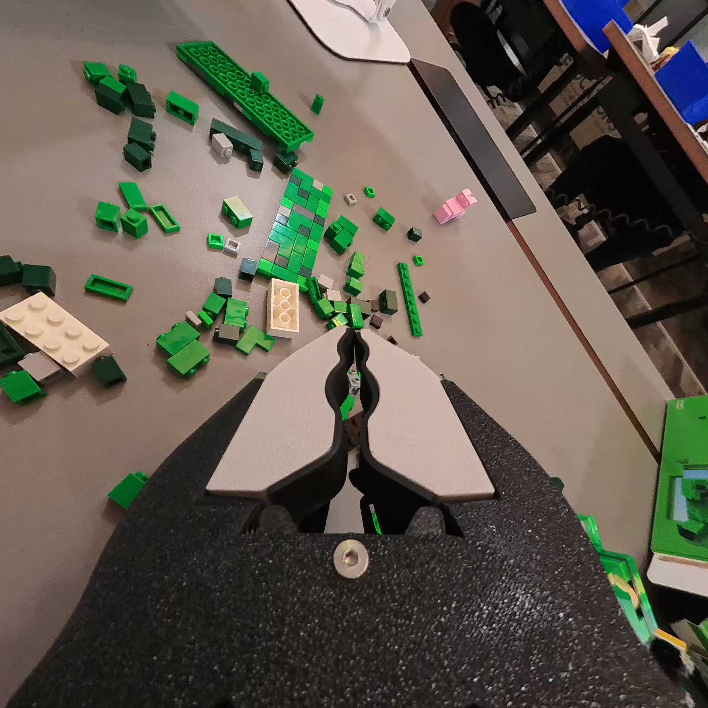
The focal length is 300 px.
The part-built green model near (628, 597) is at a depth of 0.148 m.
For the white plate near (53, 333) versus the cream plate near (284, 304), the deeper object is the cream plate.
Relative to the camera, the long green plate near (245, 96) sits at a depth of 0.209 m.
